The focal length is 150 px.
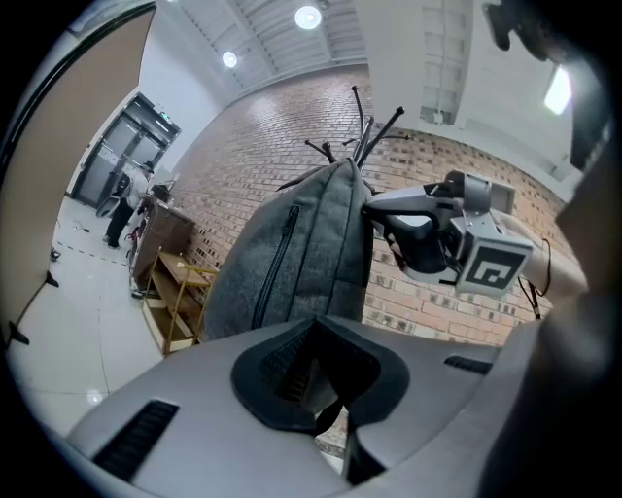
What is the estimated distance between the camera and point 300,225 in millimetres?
180

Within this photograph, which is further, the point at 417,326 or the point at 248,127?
the point at 248,127

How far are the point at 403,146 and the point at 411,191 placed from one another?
3.796 feet

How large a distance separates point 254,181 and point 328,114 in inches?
43.11

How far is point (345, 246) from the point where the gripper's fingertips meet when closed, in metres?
0.08

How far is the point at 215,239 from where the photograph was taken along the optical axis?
1.21 m

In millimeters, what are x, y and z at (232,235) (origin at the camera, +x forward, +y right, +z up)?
(1137, -658, 95)

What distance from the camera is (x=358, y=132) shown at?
1.05 m

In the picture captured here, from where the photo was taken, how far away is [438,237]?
0.13 metres

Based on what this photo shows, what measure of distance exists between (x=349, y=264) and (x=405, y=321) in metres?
0.68

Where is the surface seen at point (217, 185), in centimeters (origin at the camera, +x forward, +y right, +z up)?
(149.1, -112.0, 73.7)

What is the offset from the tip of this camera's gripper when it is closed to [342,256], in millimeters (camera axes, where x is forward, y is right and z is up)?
(46, 26, 44)

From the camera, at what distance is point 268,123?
161.1 centimetres

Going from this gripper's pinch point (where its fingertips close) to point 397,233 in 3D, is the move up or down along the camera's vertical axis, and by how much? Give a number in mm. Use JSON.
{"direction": "up", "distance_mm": 69}

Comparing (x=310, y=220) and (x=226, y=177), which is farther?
(x=226, y=177)

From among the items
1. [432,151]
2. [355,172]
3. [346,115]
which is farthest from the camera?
[346,115]

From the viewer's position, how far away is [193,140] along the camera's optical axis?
2.83 metres

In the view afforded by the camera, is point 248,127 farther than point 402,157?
Yes

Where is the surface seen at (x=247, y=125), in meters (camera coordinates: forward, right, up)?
(1.821, -1.017, 1.925)

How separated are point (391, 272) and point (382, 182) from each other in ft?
1.88

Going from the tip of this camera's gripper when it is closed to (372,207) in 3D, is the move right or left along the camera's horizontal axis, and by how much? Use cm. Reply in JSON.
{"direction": "right", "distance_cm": 6.7}

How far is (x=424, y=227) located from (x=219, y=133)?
364.0cm

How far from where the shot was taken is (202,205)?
1.47m

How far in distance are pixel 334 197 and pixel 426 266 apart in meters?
0.13

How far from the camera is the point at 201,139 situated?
2.63m

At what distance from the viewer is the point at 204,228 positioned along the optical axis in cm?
132.2

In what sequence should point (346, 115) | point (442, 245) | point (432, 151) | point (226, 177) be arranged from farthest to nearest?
1. point (226, 177)
2. point (346, 115)
3. point (432, 151)
4. point (442, 245)
